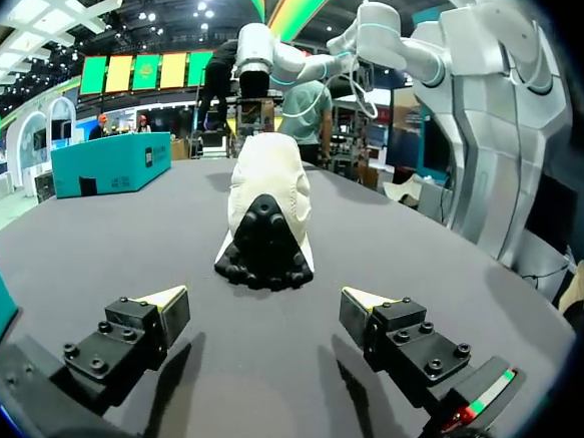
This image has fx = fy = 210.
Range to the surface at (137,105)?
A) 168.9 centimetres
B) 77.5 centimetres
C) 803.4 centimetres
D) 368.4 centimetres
D)
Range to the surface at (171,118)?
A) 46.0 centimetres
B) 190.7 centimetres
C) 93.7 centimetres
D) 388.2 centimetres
D)
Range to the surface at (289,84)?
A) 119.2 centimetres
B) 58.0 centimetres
B)
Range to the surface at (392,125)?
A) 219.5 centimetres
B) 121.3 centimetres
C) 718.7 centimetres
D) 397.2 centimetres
D)
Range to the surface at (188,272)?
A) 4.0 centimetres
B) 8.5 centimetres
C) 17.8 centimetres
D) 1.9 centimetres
C)
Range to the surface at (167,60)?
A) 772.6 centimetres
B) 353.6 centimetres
B)
